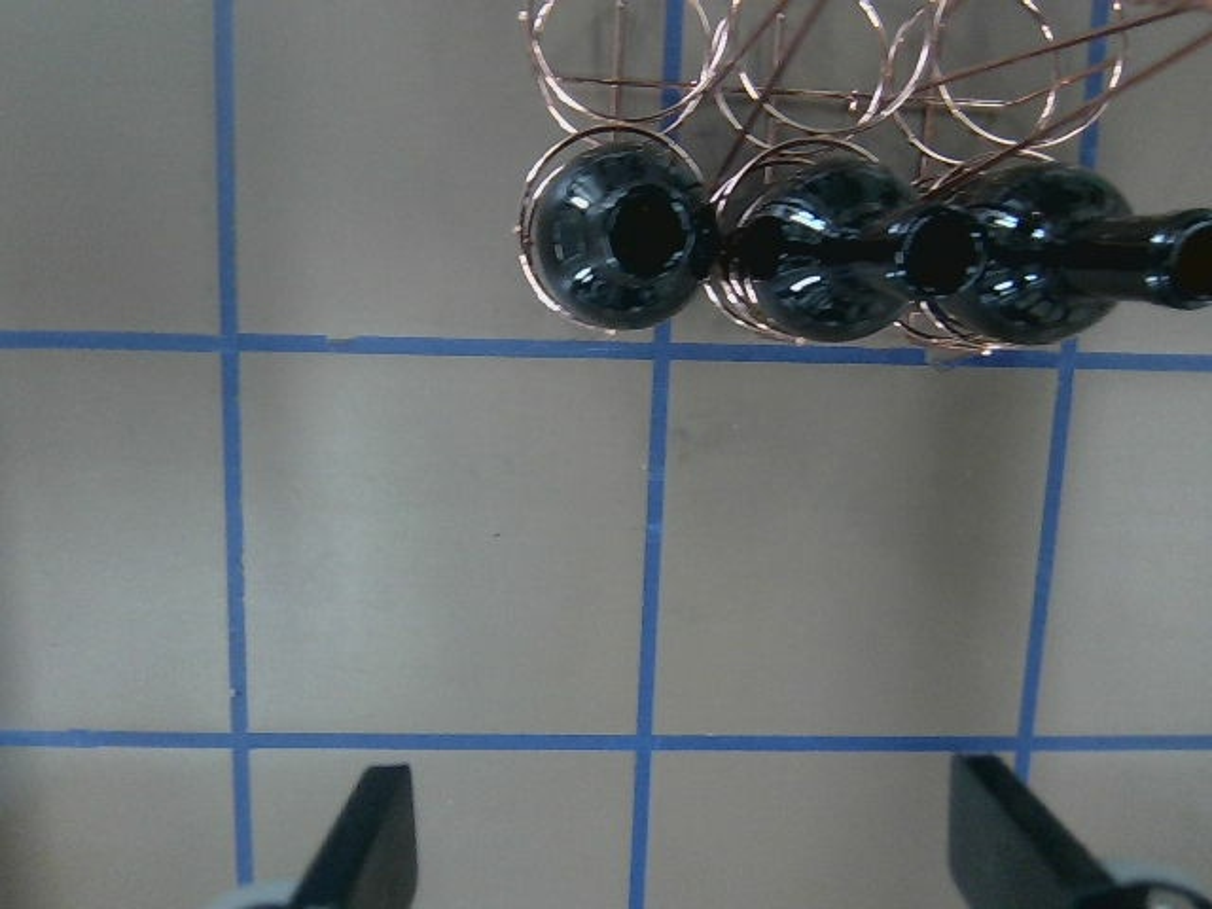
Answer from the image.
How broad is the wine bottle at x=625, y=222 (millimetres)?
Around 70 mm, I'd say.
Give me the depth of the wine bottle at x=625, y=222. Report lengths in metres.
It's about 0.241 m away.
